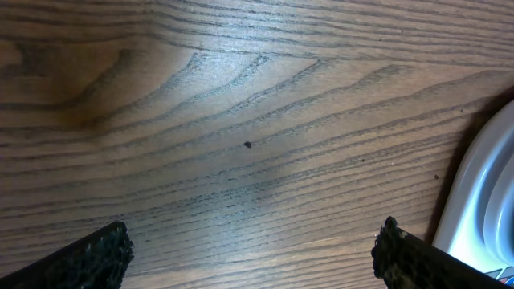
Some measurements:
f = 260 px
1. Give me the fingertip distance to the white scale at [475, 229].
20.2 cm
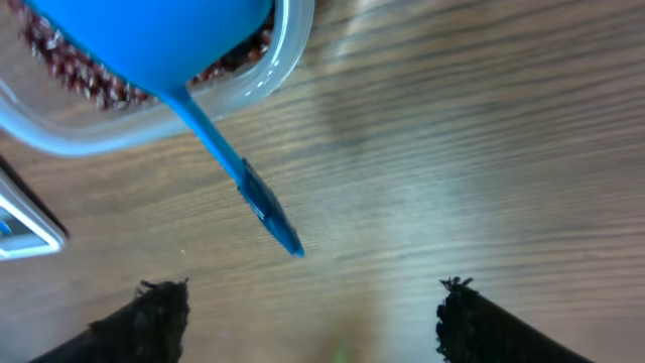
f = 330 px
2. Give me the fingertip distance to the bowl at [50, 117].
15.8 cm
